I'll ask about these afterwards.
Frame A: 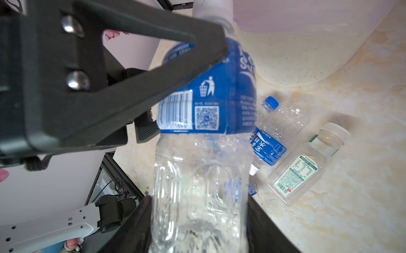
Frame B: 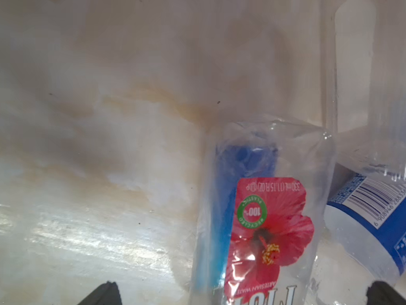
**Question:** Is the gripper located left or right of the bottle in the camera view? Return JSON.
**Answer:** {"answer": "left"}

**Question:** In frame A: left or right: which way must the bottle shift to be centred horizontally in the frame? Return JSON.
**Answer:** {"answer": "left"}

